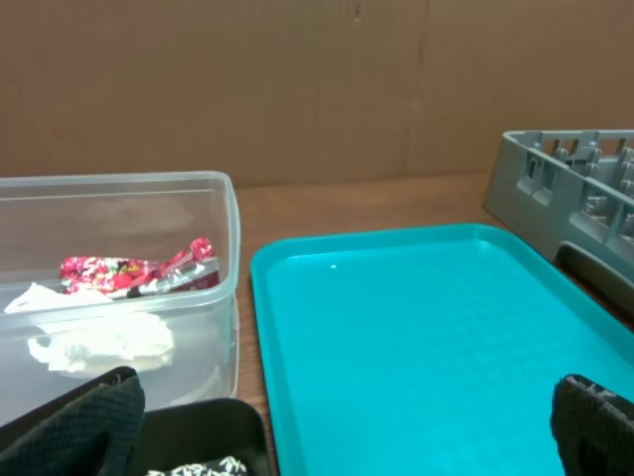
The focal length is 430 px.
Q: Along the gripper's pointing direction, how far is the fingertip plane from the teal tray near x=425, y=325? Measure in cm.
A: About 23.0 cm.
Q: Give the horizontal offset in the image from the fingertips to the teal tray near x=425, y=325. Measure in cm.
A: Right: 6.5 cm.
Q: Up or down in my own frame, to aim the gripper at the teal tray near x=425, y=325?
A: Down.
